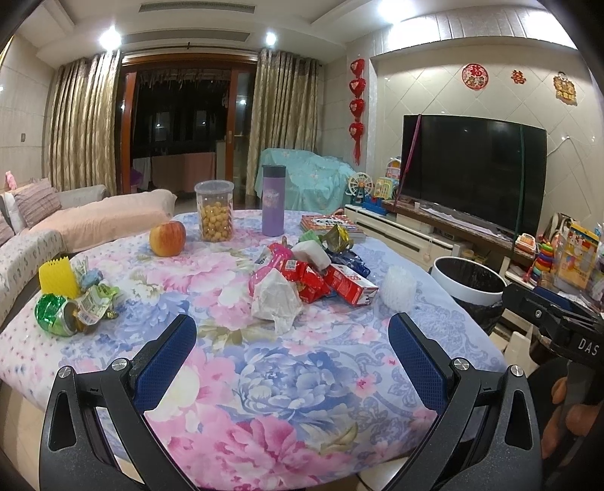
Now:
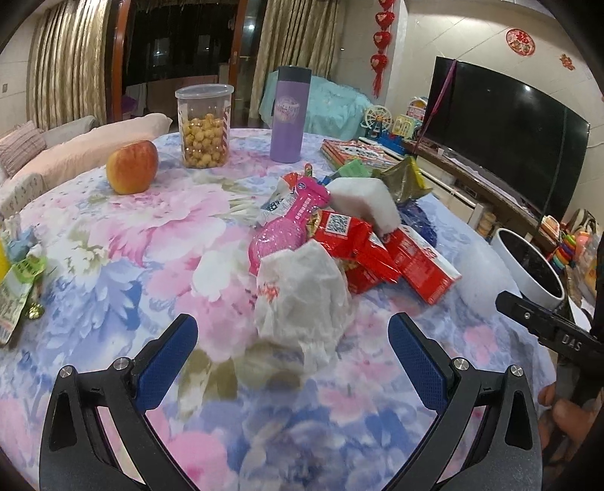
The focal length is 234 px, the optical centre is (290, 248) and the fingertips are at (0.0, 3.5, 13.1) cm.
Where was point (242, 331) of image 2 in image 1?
[245, 319]
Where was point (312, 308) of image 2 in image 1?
[276, 298]
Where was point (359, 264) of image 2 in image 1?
[305, 284]
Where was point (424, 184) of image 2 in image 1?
[349, 238]
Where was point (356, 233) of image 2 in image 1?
[300, 267]
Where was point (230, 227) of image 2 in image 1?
[238, 275]
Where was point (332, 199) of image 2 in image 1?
[293, 254]
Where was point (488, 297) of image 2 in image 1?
[405, 301]
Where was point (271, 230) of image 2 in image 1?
[260, 273]
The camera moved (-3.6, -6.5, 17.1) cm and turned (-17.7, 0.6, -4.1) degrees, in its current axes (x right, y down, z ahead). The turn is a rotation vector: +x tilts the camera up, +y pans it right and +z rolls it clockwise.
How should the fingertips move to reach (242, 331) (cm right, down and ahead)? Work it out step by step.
Match in image 1: (245, 319)
Lens distortion: small
Without the rotation = (245, 319) rotated by (17.7, -0.6, 4.1) degrees = (242, 241)
Disparity in y = 241 - 331 = -90 px
Pixels from centre = 241 - 248 = -7 px
Depth = (focal length × move down - pixels from centre × move ahead) / disparity = (234 × (-6.5) - (-7) × 17.1) / (-90) = (-1521 - (-119.7)) / (-90) = -1401.3 / (-90) = 15.6 cm
Right of the camera ≈ -3.4 cm
Down from the camera ≈ 5.9 cm
Offset = (right, down, depth) - fingertips = (-3.4, 5.9, 15.6) - (0.0, 3.5, 13.1) = (-3.4, 2.4, 2.5) cm
Between the fingers? no
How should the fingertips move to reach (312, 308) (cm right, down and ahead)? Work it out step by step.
Match in image 1: (276, 298)
Lens distortion: small
Without the rotation = (276, 298) rotated by (17.7, -0.6, 4.1) degrees = (273, 224)
Disparity in y = 224 - 308 = -84 px
Pixels from centre = 224 - 248 = -24 px
Depth = (focal length × move down - pixels from centre × move ahead) / disparity = (234 × (-6.5) - (-24) × 17.1) / (-84) = (-1521 - (-410.4)) / (-84) = -1110.6 / (-84) = 13.2 cm
Right of the camera = (x - centre x) × depth / focal length = (312 - 290) × 13.2 / 234 = 1.2 cm
Down from the camera = (y - centre y) × depth / focal length = (308 - 248) × 13.2 / 234 = 3.4 cm
Offset = (right, down, depth) - fingertips = (1.2, 3.4, 13.2) - (0.0, 3.5, 13.1) = (1.2, -0.1, 0.1) cm
Between the fingers? yes
